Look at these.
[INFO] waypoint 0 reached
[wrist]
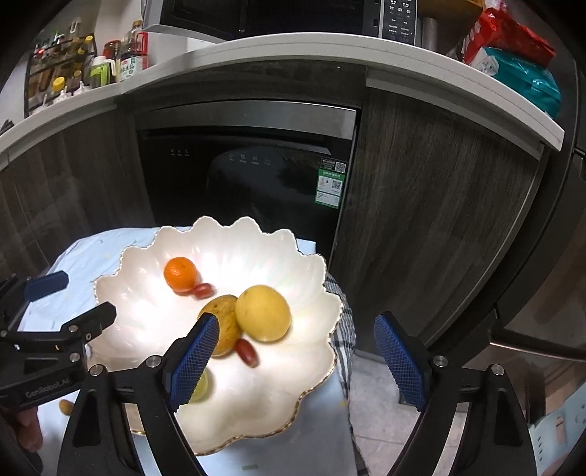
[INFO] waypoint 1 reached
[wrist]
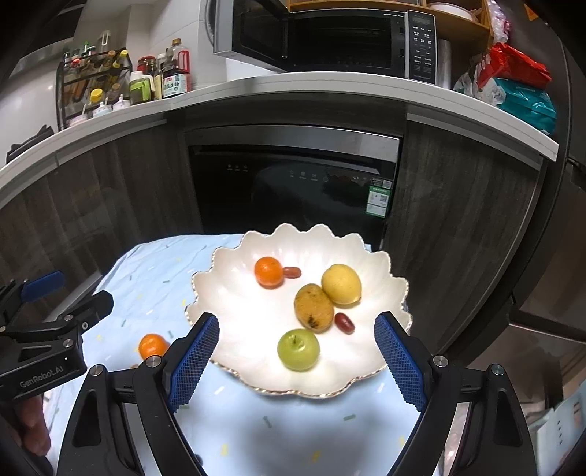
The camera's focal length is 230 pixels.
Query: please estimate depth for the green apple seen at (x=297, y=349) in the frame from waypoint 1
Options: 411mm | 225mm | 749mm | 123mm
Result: 225mm
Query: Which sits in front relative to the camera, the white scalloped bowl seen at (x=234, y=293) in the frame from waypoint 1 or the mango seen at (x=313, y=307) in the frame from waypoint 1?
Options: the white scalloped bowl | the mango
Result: the mango
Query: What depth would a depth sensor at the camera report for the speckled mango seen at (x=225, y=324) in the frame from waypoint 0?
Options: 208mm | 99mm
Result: 208mm
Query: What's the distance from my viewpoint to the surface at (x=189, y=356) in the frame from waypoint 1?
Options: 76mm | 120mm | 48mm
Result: 76mm
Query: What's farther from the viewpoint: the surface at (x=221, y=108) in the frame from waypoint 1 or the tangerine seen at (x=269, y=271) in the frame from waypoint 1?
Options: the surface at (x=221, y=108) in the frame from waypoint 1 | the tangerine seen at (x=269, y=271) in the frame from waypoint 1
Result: the surface at (x=221, y=108) in the frame from waypoint 1
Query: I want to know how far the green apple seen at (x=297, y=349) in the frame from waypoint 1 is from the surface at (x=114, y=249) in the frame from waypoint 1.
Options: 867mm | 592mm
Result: 592mm
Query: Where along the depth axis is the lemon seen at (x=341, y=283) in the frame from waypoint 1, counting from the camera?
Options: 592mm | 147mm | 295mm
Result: 295mm
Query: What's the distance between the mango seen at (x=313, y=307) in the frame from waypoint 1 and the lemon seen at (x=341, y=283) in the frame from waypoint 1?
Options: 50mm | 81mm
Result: 50mm
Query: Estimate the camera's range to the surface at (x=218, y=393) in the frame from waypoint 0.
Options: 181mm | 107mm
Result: 181mm
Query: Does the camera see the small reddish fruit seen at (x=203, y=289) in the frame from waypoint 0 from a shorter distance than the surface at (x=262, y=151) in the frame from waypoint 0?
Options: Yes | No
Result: Yes
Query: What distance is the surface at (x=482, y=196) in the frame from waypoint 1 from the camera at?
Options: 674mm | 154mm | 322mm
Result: 322mm
